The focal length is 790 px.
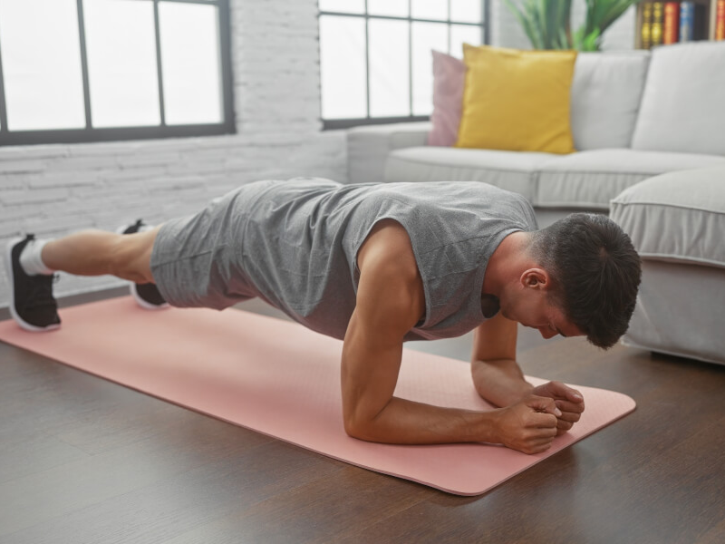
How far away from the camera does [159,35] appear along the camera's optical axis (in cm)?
328

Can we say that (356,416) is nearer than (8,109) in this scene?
Yes

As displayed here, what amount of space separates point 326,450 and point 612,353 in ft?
3.20

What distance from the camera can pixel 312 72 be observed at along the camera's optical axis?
147 inches

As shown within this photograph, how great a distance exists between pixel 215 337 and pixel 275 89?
1.65 meters

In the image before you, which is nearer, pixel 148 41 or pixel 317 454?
pixel 317 454

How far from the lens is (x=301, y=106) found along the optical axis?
12.2 ft

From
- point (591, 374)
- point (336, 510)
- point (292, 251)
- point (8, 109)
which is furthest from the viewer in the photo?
point (8, 109)

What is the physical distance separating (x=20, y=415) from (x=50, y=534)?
0.58 metres

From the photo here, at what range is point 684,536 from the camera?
3.97 feet

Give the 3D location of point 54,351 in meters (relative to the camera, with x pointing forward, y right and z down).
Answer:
(2.19, -0.85, 0.22)

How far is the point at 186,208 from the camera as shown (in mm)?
3277

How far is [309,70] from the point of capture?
3.71m

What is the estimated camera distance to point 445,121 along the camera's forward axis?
342 cm

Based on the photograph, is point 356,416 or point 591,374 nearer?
point 356,416

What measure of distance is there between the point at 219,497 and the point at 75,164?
1912mm

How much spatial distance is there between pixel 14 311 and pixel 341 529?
1.51 meters

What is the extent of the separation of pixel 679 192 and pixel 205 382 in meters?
1.26

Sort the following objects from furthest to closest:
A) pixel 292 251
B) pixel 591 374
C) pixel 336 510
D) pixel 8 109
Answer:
pixel 8 109, pixel 591 374, pixel 292 251, pixel 336 510

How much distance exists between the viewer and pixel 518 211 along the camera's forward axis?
1.59 meters

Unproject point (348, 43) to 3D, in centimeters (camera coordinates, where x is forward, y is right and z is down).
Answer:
(412, -7, -119)

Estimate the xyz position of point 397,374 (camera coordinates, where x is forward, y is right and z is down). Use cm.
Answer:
(144, 6, 19)

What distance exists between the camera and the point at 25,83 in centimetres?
292
